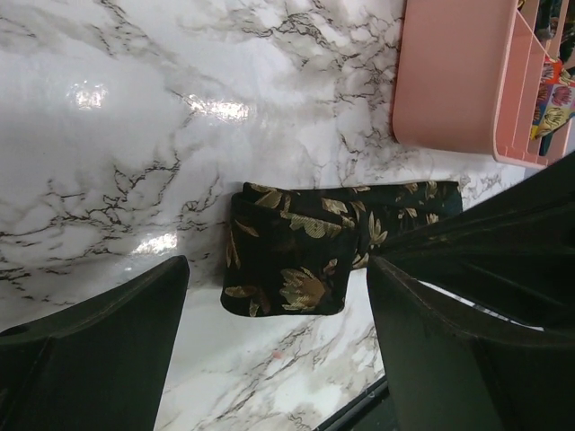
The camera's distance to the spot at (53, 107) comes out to 13 cm.
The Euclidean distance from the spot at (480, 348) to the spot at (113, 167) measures 15 cm.
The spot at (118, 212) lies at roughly 15 cm from the camera.
